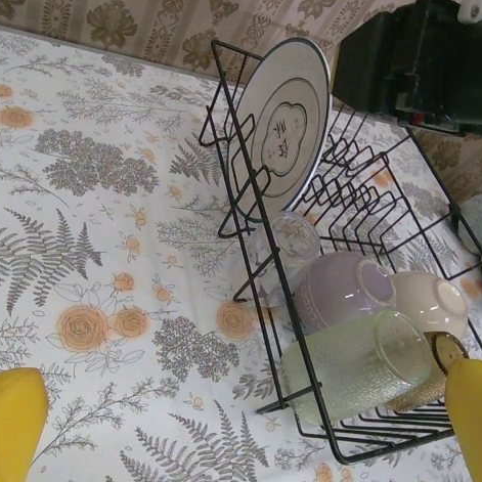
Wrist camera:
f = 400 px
To move the lilac bowl at (345, 288) toward the middle of the image, do I slide it left or right?
Answer: Left.
If the wrist turned the camera toward the amber cup at (442, 351), would it be turning left or right?
Answer: Right.
If this photo were flipped top-to-bottom, on which side would the cream bowl at (432, 303) appear, right or left?
Answer: Right.
Which way should the camera pan to bring the amber cup at (442, 351) to the centre of the view, right or left?
Answer: Right.
